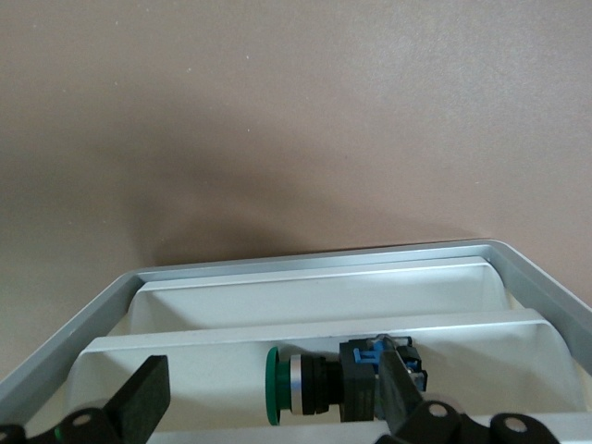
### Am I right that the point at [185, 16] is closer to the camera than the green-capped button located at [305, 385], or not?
No.

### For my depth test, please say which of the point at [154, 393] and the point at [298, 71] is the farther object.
The point at [298, 71].

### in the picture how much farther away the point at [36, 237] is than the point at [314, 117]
2.0 inches.

